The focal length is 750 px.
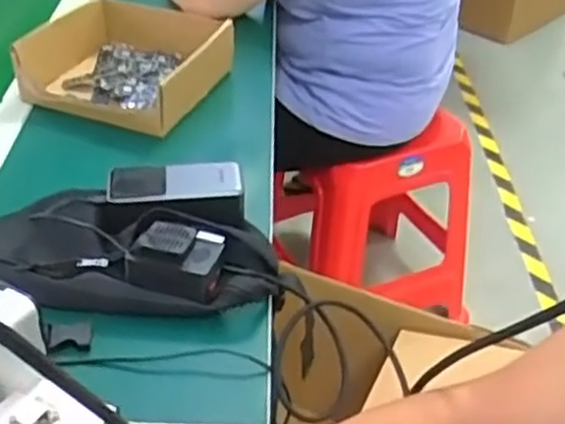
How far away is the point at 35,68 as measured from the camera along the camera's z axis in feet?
3.564

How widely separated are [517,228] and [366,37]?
1.141 m

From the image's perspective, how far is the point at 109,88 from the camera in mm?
978

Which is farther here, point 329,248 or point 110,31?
point 329,248

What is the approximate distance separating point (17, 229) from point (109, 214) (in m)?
0.087

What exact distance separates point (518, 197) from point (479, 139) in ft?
1.156

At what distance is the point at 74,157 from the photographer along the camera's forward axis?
91.5cm

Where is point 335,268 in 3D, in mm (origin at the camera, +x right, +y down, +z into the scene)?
(117, 124, 1655)

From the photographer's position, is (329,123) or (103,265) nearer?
(103,265)

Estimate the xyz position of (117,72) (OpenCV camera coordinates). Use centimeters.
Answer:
(-22.7, -19.2, 103.1)

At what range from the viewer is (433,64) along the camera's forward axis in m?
1.319

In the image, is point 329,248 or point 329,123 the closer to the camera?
point 329,123

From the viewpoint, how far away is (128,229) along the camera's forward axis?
71.9 centimetres

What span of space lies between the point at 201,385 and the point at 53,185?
43.6 centimetres

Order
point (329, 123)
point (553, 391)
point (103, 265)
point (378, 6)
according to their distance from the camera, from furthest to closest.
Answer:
point (329, 123) → point (378, 6) → point (103, 265) → point (553, 391)

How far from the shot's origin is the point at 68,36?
1.063 meters

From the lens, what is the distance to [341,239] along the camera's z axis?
1587 mm

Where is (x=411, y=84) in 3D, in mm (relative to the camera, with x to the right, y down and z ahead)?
(225, -223, 1319)

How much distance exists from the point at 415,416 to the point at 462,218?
1.230m

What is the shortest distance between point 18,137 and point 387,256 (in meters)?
1.335

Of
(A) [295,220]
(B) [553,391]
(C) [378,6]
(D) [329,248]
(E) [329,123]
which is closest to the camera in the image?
(B) [553,391]

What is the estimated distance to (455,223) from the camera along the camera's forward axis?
1.613m

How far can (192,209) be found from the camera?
71.5 cm
